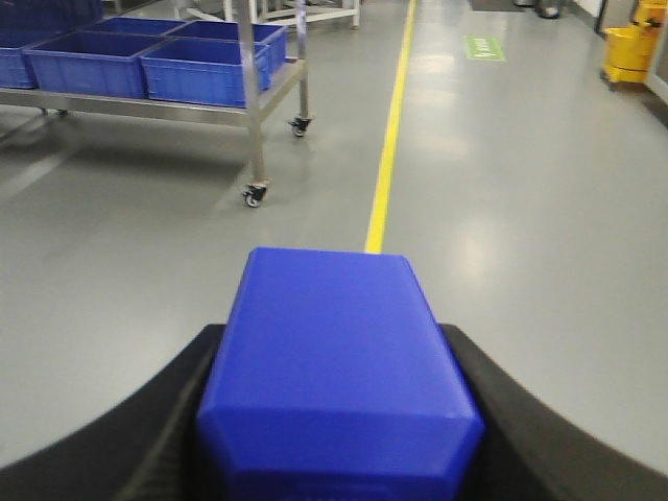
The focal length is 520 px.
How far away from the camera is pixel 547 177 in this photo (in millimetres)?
2311

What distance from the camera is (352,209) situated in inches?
81.39

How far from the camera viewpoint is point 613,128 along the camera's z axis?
9.141 ft

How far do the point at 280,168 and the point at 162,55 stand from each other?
667 millimetres

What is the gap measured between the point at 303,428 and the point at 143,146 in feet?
8.758

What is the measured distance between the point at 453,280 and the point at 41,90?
1757 mm

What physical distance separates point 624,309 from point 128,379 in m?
1.453

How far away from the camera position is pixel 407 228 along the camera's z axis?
1.957m

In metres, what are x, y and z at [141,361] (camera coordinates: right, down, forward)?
(-0.517, 0.345, 1.401)

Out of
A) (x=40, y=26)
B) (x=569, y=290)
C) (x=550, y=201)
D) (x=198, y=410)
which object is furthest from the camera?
(x=40, y=26)

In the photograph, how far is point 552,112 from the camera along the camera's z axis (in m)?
2.977

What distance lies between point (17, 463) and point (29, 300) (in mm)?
1781

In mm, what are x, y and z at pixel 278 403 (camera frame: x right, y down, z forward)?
(-9, 27, 83)

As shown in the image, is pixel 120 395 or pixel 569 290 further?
pixel 569 290

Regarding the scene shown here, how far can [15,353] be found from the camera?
1422 mm

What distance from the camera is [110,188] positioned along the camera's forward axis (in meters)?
2.195

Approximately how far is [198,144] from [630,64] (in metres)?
2.657

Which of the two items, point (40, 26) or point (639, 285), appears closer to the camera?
point (639, 285)

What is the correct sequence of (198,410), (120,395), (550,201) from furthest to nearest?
(550,201)
(120,395)
(198,410)

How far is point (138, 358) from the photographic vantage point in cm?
141.2

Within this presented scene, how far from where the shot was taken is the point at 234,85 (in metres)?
1.906

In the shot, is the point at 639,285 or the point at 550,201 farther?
the point at 550,201

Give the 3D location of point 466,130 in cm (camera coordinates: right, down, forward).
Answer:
(70.0, -54.4, 273.4)
